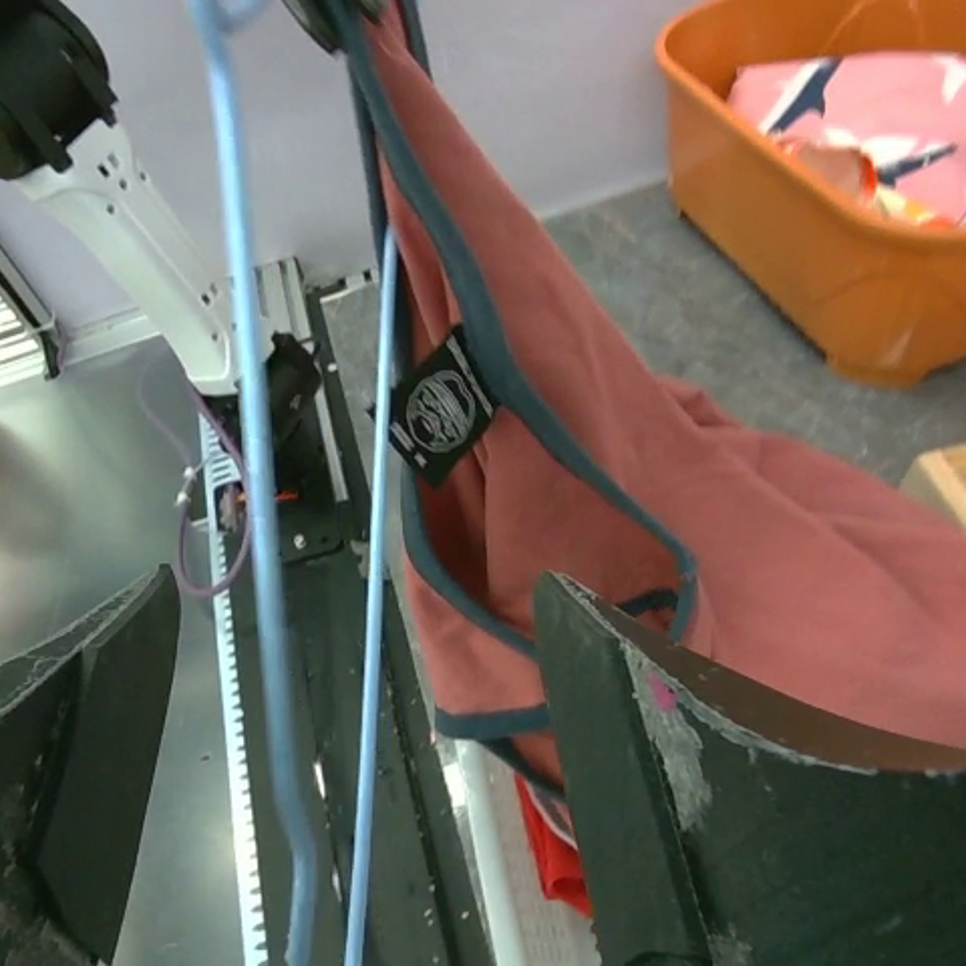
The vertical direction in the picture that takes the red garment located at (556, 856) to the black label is up.
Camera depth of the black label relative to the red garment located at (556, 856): closer.
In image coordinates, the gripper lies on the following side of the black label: left.
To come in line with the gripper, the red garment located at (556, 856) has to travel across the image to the left.
